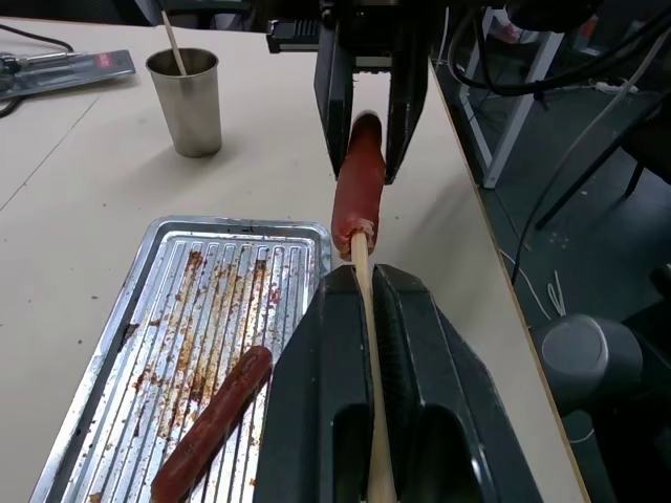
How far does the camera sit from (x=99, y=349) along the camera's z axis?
0.816ft

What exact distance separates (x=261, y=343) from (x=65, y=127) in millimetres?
341

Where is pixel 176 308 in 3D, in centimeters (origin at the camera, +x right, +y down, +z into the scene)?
(-10.4, 3.7, 27.6)

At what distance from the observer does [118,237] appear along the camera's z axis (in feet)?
1.05

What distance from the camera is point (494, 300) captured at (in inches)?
11.88

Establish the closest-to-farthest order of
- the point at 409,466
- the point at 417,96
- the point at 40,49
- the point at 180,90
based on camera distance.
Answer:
the point at 409,466
the point at 417,96
the point at 180,90
the point at 40,49

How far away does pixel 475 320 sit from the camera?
28.9 cm

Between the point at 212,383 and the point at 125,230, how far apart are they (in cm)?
15.8

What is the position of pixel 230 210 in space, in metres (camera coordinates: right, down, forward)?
(-0.087, -0.037, 0.349)

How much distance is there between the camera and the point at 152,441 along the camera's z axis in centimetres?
21.7

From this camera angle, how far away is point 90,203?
1.137 ft

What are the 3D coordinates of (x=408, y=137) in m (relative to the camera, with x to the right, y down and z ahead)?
(0.029, -0.044, 0.158)

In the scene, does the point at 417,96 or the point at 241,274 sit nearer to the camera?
the point at 417,96

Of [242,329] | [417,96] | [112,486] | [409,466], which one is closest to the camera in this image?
[409,466]

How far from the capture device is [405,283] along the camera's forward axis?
0.264ft

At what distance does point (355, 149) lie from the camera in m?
0.14

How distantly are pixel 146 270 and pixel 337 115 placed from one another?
0.682 ft

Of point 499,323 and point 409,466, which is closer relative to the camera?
point 409,466

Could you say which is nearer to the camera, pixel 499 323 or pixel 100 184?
pixel 499 323

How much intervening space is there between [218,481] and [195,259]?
15.6 cm

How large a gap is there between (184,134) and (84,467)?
285mm

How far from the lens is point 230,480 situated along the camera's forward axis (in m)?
0.21

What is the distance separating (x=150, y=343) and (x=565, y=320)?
0.39 meters
